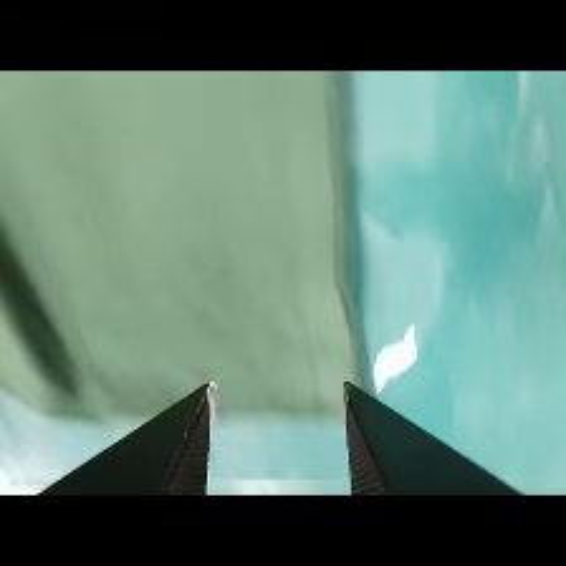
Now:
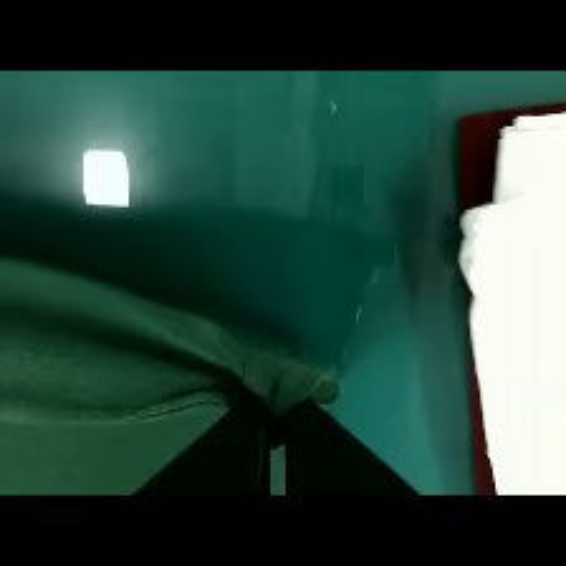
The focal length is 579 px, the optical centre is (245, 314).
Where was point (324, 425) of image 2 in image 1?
on the gripper
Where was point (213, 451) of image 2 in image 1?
on the gripper
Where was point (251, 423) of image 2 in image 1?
on the gripper
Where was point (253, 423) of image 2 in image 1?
on the gripper
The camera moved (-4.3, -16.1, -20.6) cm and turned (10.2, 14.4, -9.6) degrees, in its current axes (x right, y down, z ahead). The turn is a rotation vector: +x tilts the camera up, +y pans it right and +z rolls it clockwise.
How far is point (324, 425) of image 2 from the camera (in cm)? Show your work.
In image 1: it moves with the camera, so can't triangulate
Estimated depth ≈ 13.4 cm
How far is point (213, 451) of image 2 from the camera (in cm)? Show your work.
In image 1: it moves with the camera, so can't triangulate
Estimated depth ≈ 12.1 cm
